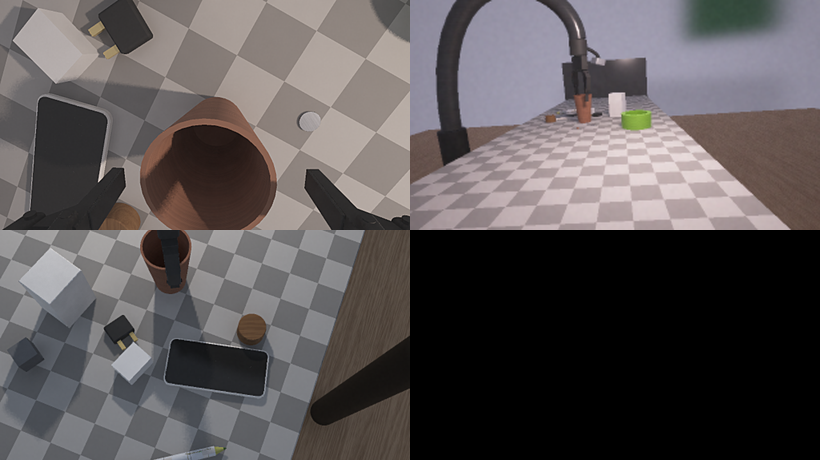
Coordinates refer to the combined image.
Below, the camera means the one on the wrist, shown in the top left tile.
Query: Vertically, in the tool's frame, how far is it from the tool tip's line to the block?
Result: Jog 75 millimeters up.
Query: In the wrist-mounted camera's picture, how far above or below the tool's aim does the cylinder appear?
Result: Move 89 millimeters down.
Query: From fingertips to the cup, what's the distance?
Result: The fingertips are 48 millimeters from the cup.
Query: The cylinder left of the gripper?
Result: yes
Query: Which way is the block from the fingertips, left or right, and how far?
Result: Looks like 126 millimeters to the left.
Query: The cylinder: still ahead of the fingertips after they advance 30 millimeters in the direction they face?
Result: yes
